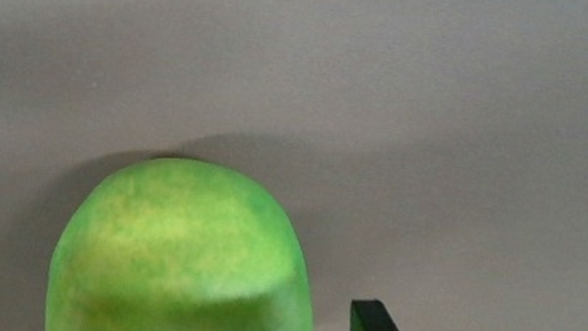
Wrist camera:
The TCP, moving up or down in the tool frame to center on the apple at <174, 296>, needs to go 1 cm up.
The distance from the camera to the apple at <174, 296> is 15 cm.
